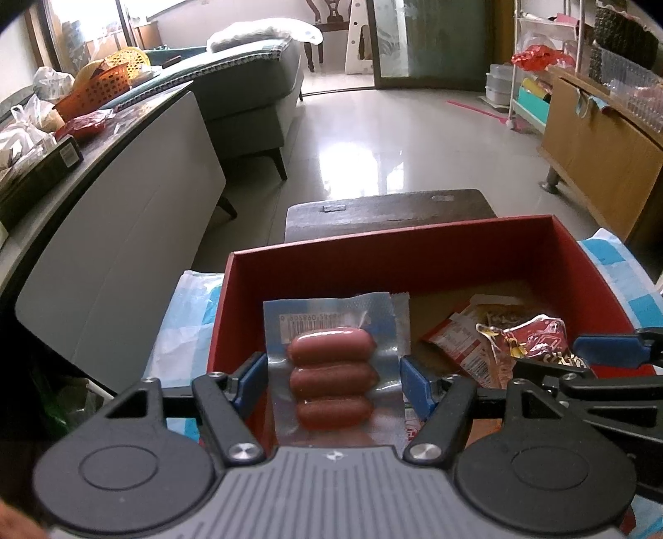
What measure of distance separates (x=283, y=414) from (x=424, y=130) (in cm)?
117.8

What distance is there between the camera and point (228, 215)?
2.654 feet

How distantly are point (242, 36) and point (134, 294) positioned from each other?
38.36 inches

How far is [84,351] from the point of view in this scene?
26.9 centimetres

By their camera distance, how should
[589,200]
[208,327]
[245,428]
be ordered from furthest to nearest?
[589,200]
[208,327]
[245,428]

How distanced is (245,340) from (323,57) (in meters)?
2.833

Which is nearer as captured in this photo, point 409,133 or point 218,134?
point 218,134

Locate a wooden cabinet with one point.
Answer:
(597, 158)

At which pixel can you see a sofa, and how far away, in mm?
(249,83), 613 mm

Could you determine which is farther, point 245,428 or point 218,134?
point 218,134

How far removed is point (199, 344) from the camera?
0.832ft

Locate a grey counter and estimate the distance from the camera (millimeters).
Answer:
(104, 199), 310 millimeters

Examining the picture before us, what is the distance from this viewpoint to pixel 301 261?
0.230 metres

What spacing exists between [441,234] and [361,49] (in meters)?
2.056

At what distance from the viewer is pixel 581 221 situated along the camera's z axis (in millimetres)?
649

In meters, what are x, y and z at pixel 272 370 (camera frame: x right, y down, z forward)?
(-0.030, 0.040, 0.145)

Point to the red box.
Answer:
[390,257]

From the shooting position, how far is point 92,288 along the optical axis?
0.960 feet

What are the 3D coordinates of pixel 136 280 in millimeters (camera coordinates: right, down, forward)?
(-290, -12, 386)

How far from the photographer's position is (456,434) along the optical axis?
0.066 metres

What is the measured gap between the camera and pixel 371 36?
1200 mm

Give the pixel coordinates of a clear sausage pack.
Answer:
[332,373]
